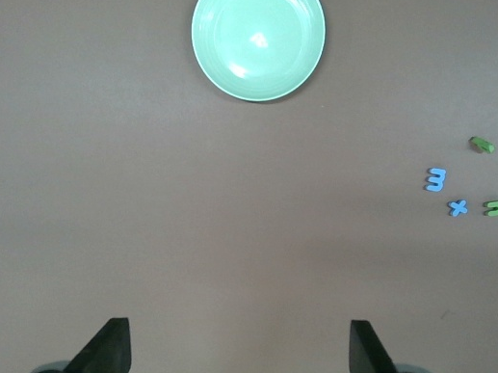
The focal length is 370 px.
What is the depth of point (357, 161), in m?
0.60
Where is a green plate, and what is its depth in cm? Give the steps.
Position in the image: (258, 16)
Endpoints: (192, 32), (325, 32)
Span in the image = 325 - 192 = 133 px
Actual span ~ 19.8 cm
Distance = focal length * actual span / span in the image = 370 * 19.8 / 133 = 55.1 cm
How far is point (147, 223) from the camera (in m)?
0.63
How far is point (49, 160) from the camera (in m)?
0.61
